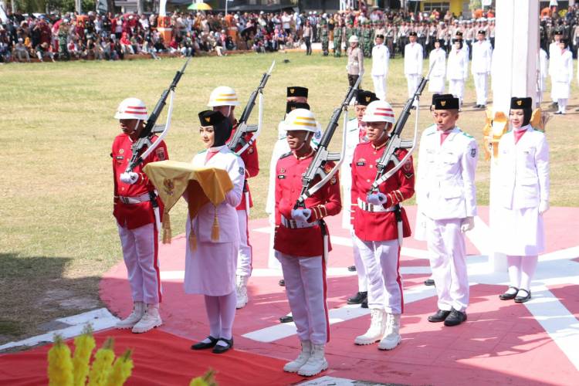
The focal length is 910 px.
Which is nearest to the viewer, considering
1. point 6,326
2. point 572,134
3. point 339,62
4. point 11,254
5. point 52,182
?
point 6,326

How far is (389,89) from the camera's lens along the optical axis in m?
28.3

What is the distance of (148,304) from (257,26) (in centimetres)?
3864

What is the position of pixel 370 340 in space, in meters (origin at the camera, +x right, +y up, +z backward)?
(0.68, -1.23, -7.61)

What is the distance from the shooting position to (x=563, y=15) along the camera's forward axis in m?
46.9

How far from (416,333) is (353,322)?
655mm

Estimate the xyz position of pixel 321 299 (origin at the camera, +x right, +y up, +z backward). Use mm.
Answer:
(247, -825, -7008)

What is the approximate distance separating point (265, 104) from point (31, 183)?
10.5 metres

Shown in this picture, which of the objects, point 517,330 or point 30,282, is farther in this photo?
point 30,282

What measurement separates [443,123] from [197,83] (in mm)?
21813

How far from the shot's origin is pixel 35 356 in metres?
7.29

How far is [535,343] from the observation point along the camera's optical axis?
7523mm

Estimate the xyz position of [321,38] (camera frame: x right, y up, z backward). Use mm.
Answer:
(1544, 7460, -43781)

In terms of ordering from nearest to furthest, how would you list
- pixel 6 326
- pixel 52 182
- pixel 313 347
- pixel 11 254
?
pixel 313 347
pixel 6 326
pixel 11 254
pixel 52 182

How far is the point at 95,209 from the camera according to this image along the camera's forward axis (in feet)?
44.0

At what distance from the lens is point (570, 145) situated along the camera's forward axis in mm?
18609

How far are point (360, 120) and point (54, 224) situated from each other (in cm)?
535

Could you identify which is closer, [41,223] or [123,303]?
[123,303]

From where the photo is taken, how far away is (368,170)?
7617mm

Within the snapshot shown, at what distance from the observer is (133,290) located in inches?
324

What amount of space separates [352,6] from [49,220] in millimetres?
44889

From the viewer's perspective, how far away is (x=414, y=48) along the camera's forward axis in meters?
25.4

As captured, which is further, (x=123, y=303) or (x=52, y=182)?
(x=52, y=182)
